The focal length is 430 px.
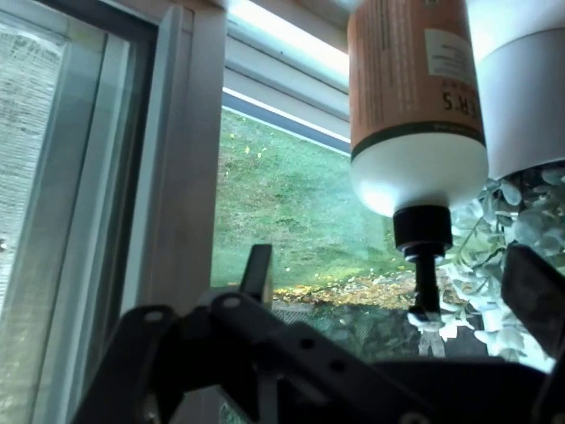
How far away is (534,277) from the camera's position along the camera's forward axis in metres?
0.134

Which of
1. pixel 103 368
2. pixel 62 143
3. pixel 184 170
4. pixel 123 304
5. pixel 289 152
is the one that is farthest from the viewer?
pixel 289 152

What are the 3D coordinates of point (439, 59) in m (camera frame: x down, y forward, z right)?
(-0.073, 0.203, 0.075)

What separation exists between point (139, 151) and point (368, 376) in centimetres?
16.2

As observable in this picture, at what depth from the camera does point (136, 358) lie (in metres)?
0.094

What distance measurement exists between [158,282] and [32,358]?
0.070m

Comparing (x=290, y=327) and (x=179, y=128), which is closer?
(x=290, y=327)

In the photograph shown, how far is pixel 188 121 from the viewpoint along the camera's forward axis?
20.1cm

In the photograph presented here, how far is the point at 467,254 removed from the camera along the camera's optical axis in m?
0.295

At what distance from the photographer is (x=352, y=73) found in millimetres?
230

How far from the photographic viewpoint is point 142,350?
97mm

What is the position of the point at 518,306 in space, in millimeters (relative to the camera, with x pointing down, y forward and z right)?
(32, 144, 81)

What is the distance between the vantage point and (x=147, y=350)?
96 millimetres

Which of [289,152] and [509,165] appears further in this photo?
[289,152]

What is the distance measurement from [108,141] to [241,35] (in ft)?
0.347

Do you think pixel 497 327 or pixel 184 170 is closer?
pixel 184 170

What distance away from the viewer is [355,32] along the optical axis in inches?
9.18

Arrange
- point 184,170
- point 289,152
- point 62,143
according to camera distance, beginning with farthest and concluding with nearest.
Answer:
point 289,152 → point 62,143 → point 184,170

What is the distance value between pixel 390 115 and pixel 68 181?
160 millimetres

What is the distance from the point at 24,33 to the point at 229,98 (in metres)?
0.116

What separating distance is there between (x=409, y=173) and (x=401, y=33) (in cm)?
7.0

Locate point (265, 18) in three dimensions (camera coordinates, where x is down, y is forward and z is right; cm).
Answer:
(-11.2, 25.1, -1.0)

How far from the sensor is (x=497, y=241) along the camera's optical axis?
276 mm
